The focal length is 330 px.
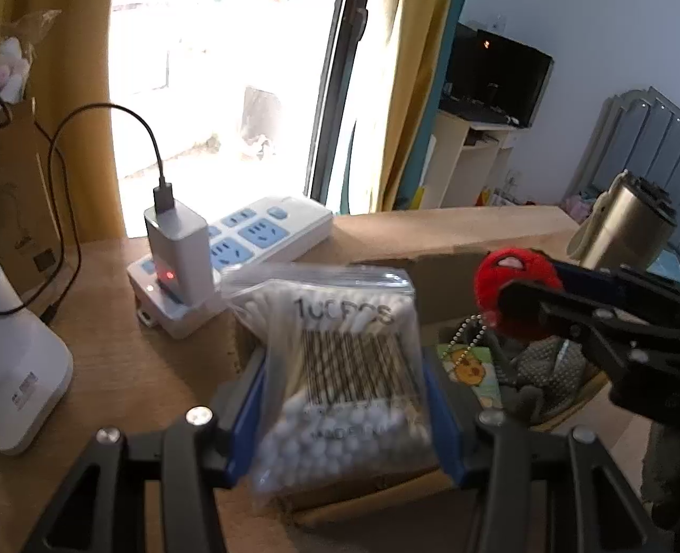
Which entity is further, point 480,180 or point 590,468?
point 480,180

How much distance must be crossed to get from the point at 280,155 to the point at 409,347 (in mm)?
1455

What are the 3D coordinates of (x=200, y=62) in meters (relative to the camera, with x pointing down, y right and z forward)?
(-0.915, -0.600, 1.080)

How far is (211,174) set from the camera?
153.8 centimetres

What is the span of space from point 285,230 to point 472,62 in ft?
5.484

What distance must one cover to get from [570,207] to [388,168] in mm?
1280

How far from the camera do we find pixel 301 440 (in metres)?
0.084

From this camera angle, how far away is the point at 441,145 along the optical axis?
42.79 inches

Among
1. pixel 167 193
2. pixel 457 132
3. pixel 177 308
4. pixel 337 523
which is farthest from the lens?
pixel 457 132

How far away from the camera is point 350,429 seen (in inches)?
3.52

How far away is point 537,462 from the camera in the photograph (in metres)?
0.061

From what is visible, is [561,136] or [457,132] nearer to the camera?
[457,132]

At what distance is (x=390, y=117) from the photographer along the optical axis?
77.7 cm

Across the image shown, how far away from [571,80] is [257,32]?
173.4 cm

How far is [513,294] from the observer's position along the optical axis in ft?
0.421

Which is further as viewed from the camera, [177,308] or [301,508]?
[177,308]

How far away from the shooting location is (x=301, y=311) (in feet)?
0.358

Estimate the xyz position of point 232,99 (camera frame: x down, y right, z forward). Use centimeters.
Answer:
(-82.4, -50.4, 129.4)

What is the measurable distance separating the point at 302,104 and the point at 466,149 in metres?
0.688

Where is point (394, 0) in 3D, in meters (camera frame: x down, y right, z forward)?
(-0.708, 0.139, 0.602)

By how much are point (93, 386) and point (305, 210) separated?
0.242 m

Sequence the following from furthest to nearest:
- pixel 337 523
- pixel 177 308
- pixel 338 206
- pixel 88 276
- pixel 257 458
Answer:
pixel 338 206 > pixel 88 276 > pixel 177 308 > pixel 337 523 > pixel 257 458

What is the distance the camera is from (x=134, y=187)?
4.814 ft
